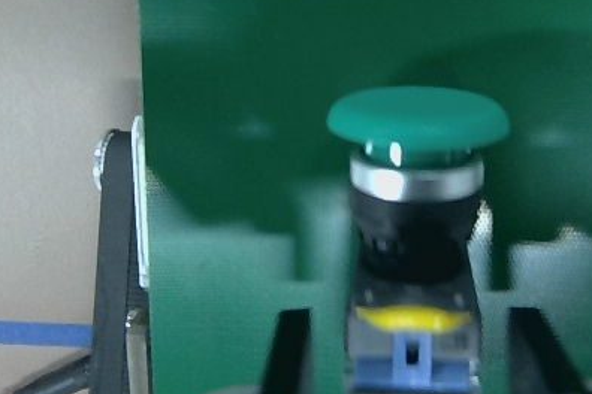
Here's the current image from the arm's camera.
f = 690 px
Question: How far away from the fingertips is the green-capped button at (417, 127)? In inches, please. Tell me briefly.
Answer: The green-capped button at (417, 127) is located 2.1 inches from the end effector's fingertips.

